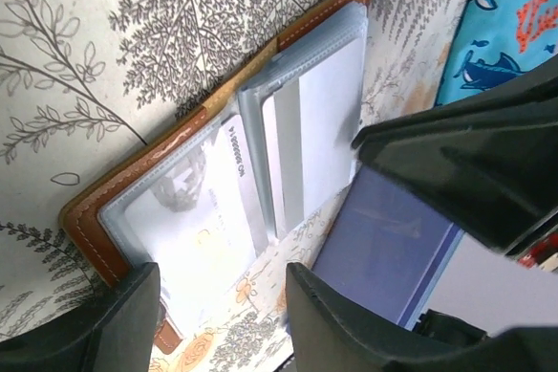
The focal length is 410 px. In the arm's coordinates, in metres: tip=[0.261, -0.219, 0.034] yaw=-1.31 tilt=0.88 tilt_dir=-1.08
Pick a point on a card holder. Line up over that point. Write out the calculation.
Card holder: at (79, 221)
Going straight down, the gripper lands at: (190, 244)
Offset right in the image ≈ -0.037 m
Offset up in the image ≈ 0.034 m
Image right, in the arm's axes = (cos(yaw), sin(yaw)) = (cos(-1.31), sin(-1.31)) = (0.258, -0.966)
Image up, in the arm's axes = (-sin(yaw), cos(yaw)) = (0.966, 0.258)
Move = offset right * image right + offset up * image up = -0.037 * (0.258, -0.966) + 0.034 * (0.966, 0.258) = (0.023, 0.045) m
New position = tip + move = (0.261, -0.219) + (0.023, 0.045) = (0.284, -0.174) m
Distance to move = sqrt(0.023^2 + 0.045^2) = 0.051 m
Lined up before moving (within 0.02 m)? 0.051 >= 0.02, so no
